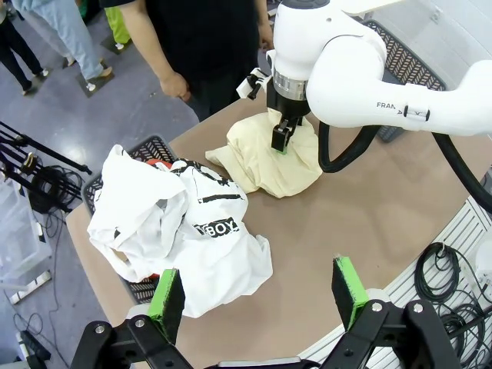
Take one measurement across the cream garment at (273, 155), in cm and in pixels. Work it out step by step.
Actual size ≈ 21.5 cm
Edges: (238, 121), (306, 188)
Size in pixels = √((306 - 238)² + (188 - 121)²) = 95 px
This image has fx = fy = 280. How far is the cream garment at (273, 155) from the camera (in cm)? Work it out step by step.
Distance = focal length · actual size / size in pixels = 280 · 21.5 / 95 = 63.4 cm
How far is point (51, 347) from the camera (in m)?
1.301
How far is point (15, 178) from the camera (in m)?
1.056
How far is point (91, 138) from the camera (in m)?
1.782
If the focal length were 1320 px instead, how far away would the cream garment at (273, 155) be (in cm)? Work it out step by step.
Distance = focal length · actual size / size in pixels = 1320 · 21.5 / 95 = 298.7 cm
